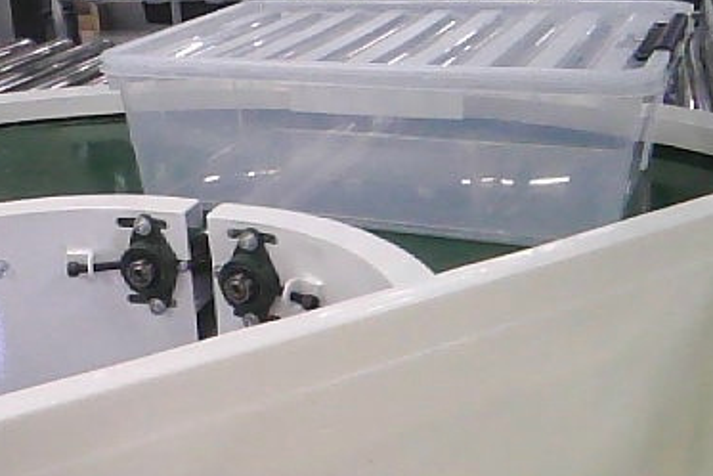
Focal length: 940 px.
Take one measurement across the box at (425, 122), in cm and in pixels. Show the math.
True size: about 54.3 cm
Edges: (129, 122), (647, 122)
Size in the image = 647 - 129 = 518 px
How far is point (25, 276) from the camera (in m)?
1.01
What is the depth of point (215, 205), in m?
0.98
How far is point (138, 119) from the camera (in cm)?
105.6
